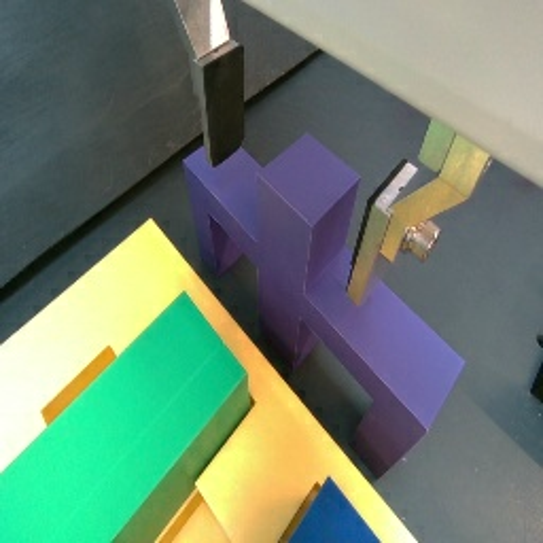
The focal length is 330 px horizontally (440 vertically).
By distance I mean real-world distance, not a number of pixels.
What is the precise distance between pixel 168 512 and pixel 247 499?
3.0 cm

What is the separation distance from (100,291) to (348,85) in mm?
287

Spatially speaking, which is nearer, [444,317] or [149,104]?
[444,317]

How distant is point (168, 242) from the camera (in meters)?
0.178

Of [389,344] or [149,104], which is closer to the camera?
[389,344]

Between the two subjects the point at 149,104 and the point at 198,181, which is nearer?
the point at 198,181

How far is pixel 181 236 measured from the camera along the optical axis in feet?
0.826

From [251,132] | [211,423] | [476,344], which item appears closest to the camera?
[211,423]

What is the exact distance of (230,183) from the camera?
0.180 metres

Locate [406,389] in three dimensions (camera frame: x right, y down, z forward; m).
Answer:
(0.055, 0.034, 0.129)

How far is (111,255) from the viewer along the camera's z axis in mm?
174

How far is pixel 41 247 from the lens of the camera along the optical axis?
231 millimetres

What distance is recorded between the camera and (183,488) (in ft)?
0.408

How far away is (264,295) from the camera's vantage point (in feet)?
0.607

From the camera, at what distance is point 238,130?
143mm

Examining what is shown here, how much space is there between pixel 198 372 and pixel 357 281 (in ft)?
0.227

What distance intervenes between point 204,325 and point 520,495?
18.0 cm

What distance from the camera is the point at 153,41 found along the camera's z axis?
264mm

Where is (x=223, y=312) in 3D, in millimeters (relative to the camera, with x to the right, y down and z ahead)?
(-20, 14, 160)

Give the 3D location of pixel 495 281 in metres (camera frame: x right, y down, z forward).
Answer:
(0.163, 0.004, 0.233)

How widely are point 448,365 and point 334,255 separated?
5.9cm

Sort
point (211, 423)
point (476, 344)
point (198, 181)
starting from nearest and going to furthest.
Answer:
point (211, 423)
point (198, 181)
point (476, 344)

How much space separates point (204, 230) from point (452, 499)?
0.592 feet
